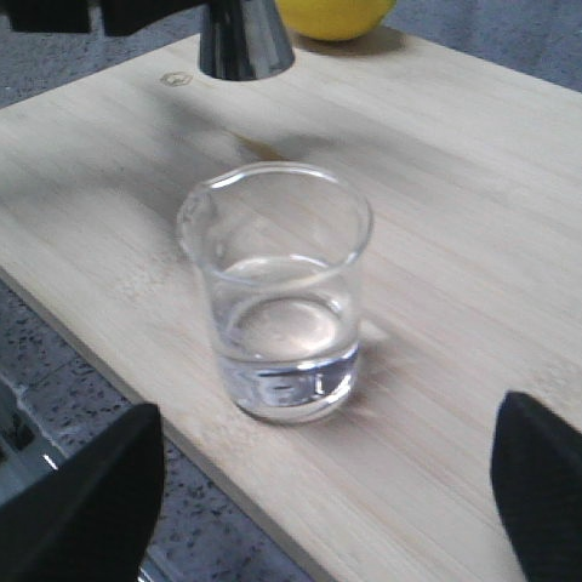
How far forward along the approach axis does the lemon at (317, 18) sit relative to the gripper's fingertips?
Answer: 0.271m
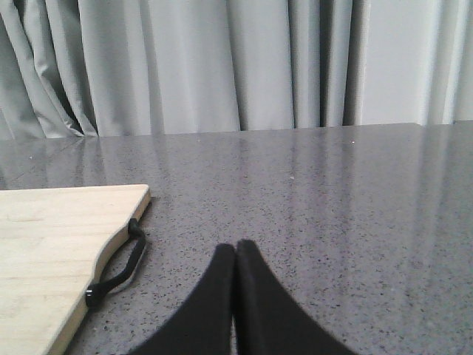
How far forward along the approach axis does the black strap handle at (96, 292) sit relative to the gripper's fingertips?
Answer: 0.113m
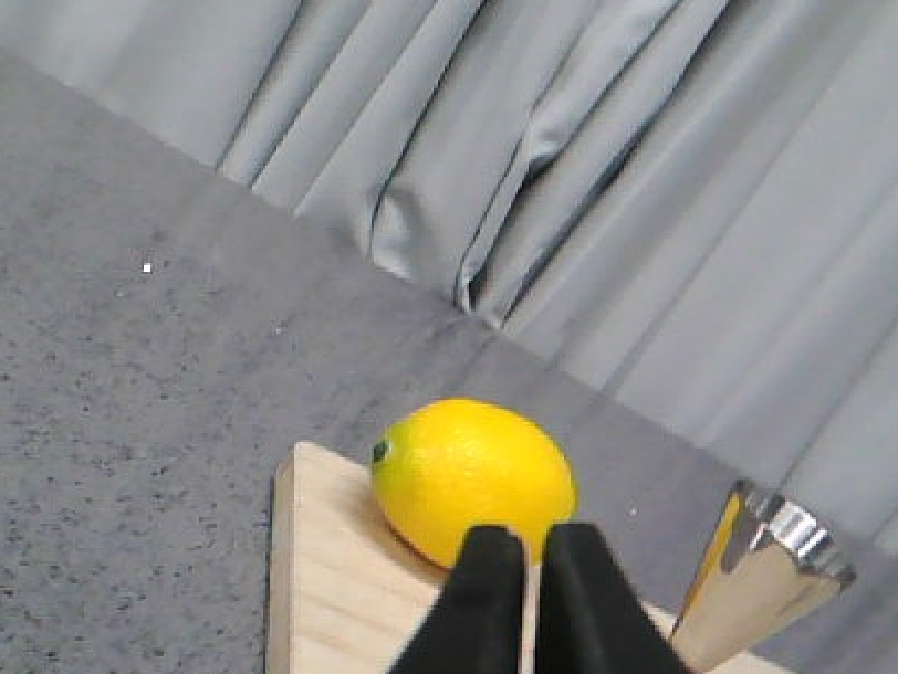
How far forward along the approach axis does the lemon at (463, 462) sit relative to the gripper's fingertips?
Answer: 0.255m
